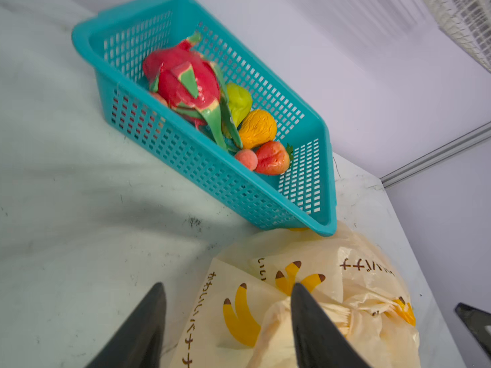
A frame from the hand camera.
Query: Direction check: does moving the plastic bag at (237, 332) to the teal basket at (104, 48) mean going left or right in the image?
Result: left
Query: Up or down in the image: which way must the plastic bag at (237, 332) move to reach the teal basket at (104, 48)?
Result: up
